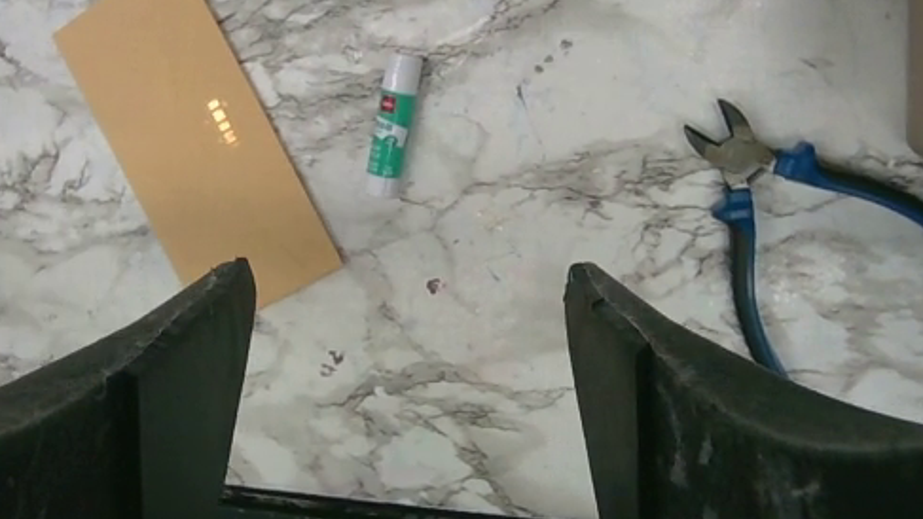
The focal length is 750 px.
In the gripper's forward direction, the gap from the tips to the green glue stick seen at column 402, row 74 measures 22.9 cm.
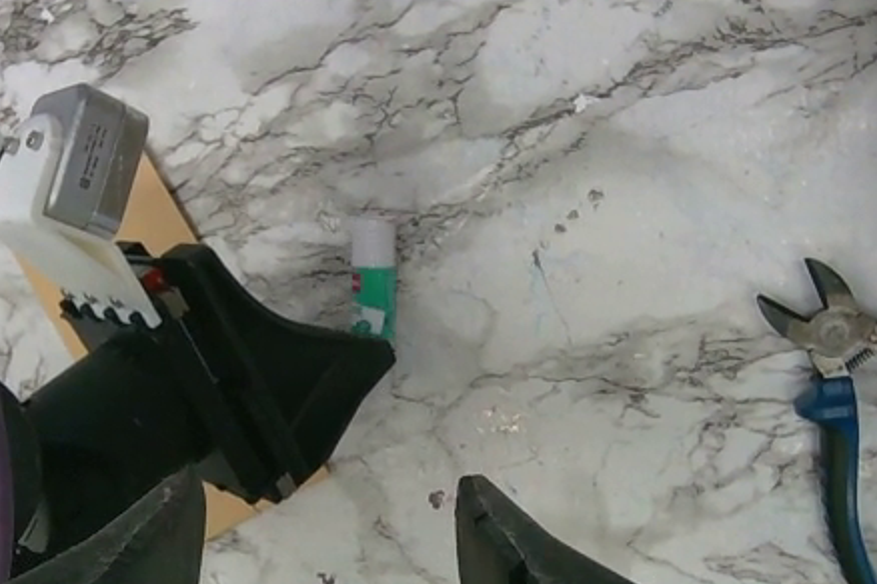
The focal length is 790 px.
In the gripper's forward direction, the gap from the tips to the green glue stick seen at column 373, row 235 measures 20.5 cm.
